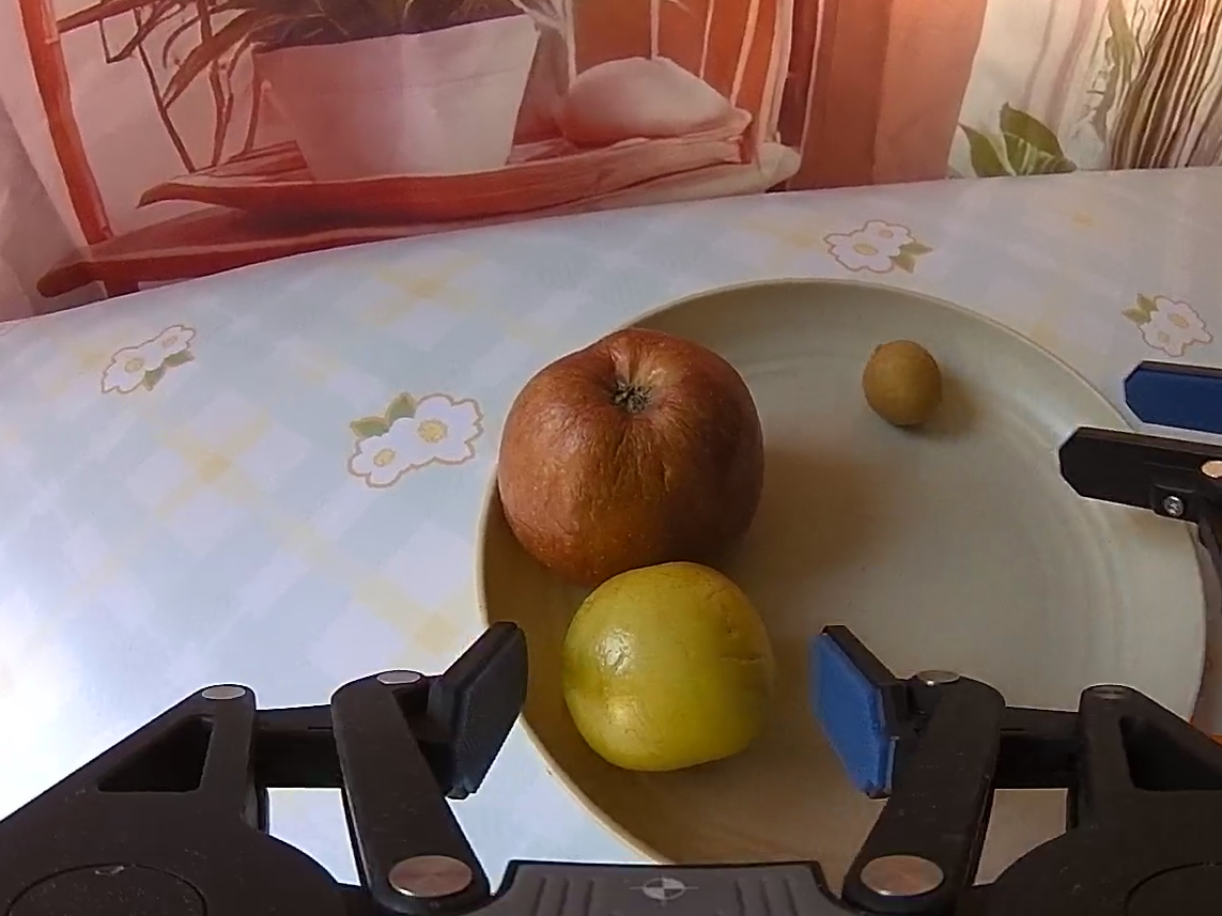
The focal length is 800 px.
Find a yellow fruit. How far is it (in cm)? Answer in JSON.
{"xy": [666, 652], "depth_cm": 15.0}
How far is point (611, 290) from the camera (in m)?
0.298
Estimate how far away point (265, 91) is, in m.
0.337
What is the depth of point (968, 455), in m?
0.235
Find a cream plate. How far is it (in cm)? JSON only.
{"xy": [945, 541], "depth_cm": 21.7}
